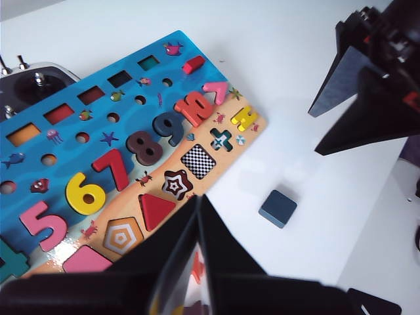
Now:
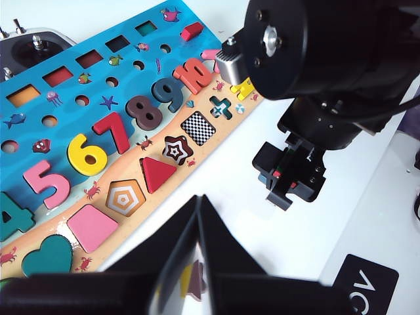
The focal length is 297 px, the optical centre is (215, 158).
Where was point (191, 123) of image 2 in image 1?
[191, 156]
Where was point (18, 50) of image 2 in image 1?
[20, 87]
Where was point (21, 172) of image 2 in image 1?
[17, 214]
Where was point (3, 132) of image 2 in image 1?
[1, 173]
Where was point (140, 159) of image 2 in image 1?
[139, 196]
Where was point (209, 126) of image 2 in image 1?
[209, 159]
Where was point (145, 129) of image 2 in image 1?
[145, 164]
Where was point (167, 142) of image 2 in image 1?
[167, 177]
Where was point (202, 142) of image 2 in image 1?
[202, 176]
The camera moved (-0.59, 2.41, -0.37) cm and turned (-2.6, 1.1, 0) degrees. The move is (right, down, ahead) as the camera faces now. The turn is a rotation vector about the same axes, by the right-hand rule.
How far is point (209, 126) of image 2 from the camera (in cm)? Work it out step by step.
Match in image 1: (209, 159)
Lens distortion: small
Corrected for the turn = (209, 159) rotated by (2.6, -1.1, 0) degrees = (203, 146)
Disparity in y = 146 - 126 = 20 px
Pixels from centre = 146 - 158 = -12 px
Depth = (focal length * move down - pixels from centre * move ahead) / disparity = (297 * 2.41 - (-12) * (-0.37)) / 20 = (715.77 - 4.44) / 20 = 711.33 / 20 = 35.6 cm
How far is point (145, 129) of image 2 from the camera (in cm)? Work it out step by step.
Match in image 1: (145, 164)
Lens distortion: small
Corrected for the turn = (145, 164) rotated by (2.6, -1.1, 0) degrees = (139, 151)
Disparity in y = 151 - 129 = 22 px
Pixels from centre = 151 - 158 = -7 px
Depth = (focal length * move down - pixels from centre * move ahead) / disparity = (297 * 2.41 - (-7) * (-0.37)) / 22 = (715.77 - 2.59) / 22 = 713.18 / 22 = 32.4 cm
